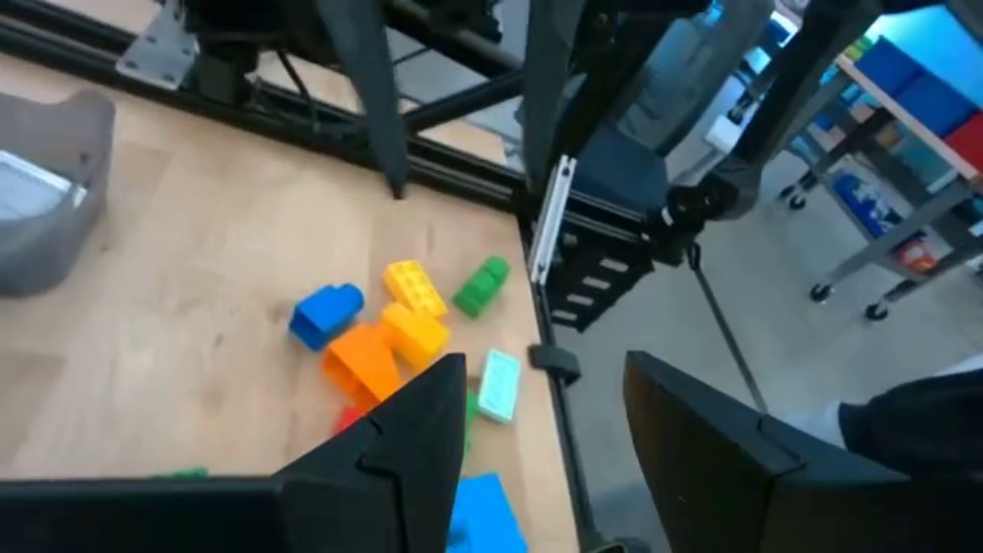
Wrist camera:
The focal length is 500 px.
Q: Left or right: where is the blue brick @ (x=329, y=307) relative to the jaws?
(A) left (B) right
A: A
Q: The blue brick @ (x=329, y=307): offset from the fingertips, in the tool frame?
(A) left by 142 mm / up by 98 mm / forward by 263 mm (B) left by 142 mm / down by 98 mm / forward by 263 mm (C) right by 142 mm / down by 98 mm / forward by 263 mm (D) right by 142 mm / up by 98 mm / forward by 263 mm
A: B
